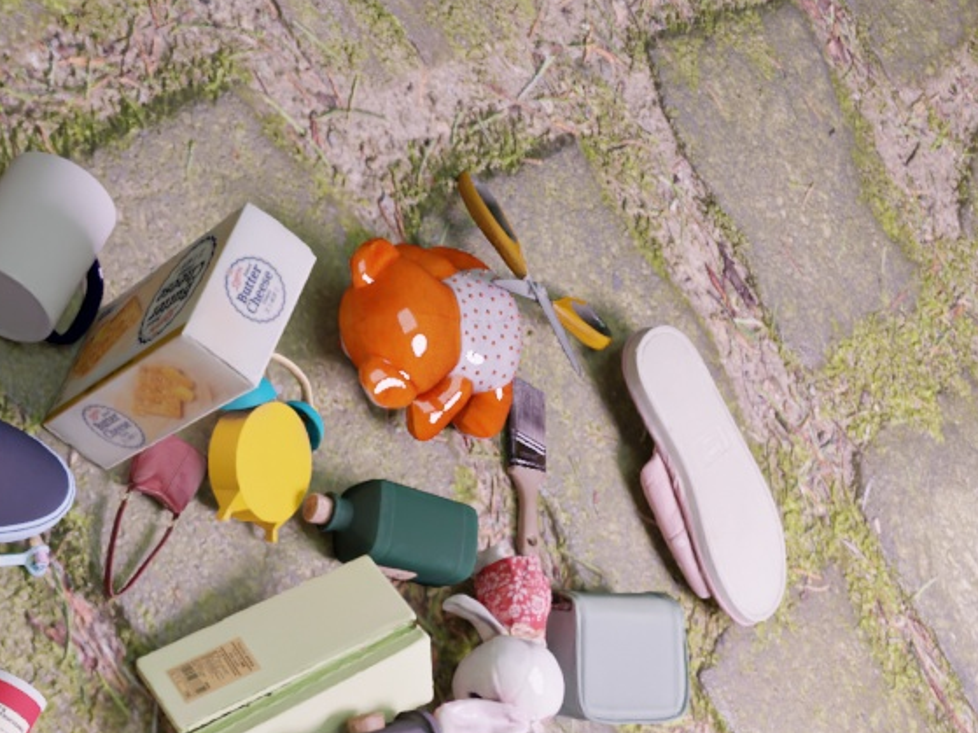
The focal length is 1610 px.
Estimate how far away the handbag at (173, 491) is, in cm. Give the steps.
Opposite edges: (194, 446), (106, 596)
Actual size across the view: about 11.7 cm
Size in pixels = sqrt((194 - 106)^2 + (596 - 446)^2) = 174 px
Depth = focal length * actual size / size in pixels = 1610 * 11.7 / 174 = 108.3 cm
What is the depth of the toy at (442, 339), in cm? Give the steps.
Opposite edges: (428, 247), (428, 440)
Actual size across the view: about 14.7 cm
Size in pixels = 440 - 247 = 193 px
Depth = focal length * actual size / size in pixels = 1610 * 14.7 / 193 = 122.6 cm
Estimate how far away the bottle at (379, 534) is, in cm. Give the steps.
Opposite edges: (301, 505), (477, 557)
Actual size across the view: about 13.5 cm
Size in pixels = sqrt((477 - 301)^2 + (557 - 505)^2) = 184 px
Depth = focal length * actual size / size in pixels = 1610 * 13.5 / 184 = 118.1 cm
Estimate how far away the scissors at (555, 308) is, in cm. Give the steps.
Opposite edges: (456, 178), (607, 348)
Actual size across the view: about 18.4 cm
Size in pixels = sqrt((607 - 456)^2 + (348 - 178)^2) = 227 px
Depth = focal length * actual size / size in pixels = 1610 * 18.4 / 227 = 130.5 cm
